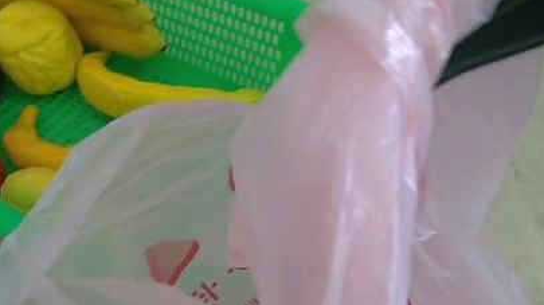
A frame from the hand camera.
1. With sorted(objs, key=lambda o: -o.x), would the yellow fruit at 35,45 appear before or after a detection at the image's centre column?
after
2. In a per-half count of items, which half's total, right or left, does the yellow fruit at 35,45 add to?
left
